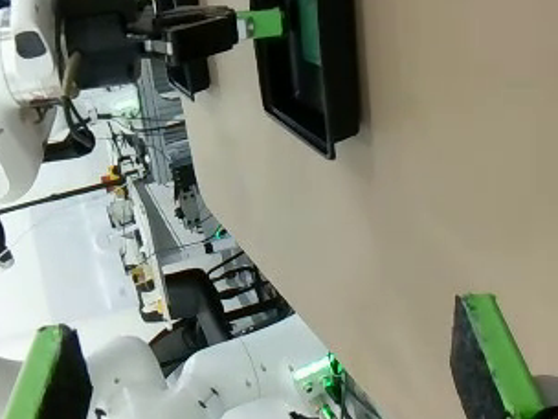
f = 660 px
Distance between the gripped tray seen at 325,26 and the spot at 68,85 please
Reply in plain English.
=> A string stretched from the gripped tray seen at 325,26 to the spot at 68,85 would measure 204 millimeters.
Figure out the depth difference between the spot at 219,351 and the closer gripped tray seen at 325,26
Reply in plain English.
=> Compared with the gripped tray seen at 325,26, the spot at 219,351 is farther from the lens by 633 millimeters.
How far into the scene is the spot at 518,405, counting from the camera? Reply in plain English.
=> Seen from the camera, the spot at 518,405 lies at a depth of 103 millimeters.
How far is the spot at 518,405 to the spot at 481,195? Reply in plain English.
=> The actual distance between the spot at 518,405 and the spot at 481,195 is close to 268 millimeters.
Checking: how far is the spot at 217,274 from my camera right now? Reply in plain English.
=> The z-distance from the camera to the spot at 217,274 is 3749 millimeters.
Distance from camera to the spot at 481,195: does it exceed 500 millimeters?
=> No.
